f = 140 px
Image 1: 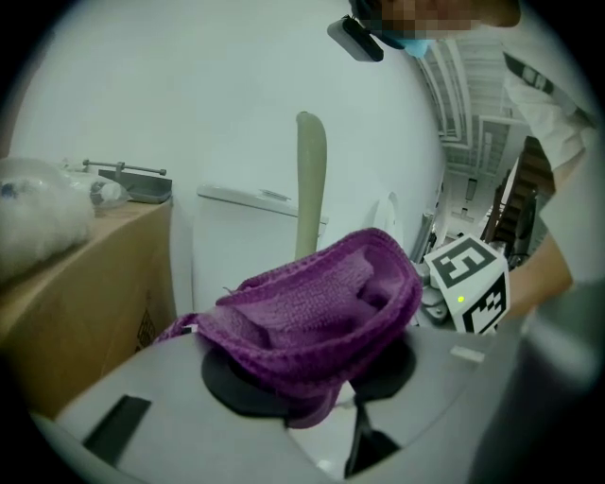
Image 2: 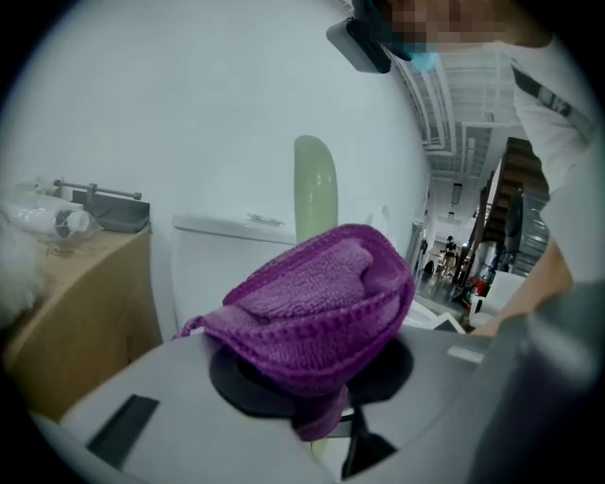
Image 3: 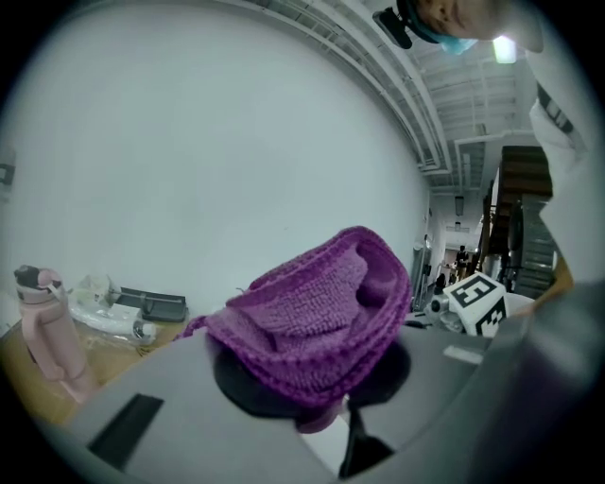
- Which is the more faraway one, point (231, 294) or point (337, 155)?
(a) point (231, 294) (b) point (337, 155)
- (b) point (337, 155)
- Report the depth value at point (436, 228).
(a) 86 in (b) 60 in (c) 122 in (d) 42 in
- (c) 122 in
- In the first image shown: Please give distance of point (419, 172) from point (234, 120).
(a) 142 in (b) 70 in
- (b) 70 in
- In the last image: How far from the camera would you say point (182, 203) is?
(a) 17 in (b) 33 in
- (a) 17 in
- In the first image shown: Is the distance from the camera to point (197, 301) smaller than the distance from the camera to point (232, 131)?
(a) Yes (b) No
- (a) Yes
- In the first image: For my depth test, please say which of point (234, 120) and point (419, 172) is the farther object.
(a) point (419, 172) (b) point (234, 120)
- (a) point (419, 172)
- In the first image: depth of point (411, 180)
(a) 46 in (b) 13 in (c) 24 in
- (a) 46 in
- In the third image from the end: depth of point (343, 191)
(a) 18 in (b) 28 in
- (b) 28 in
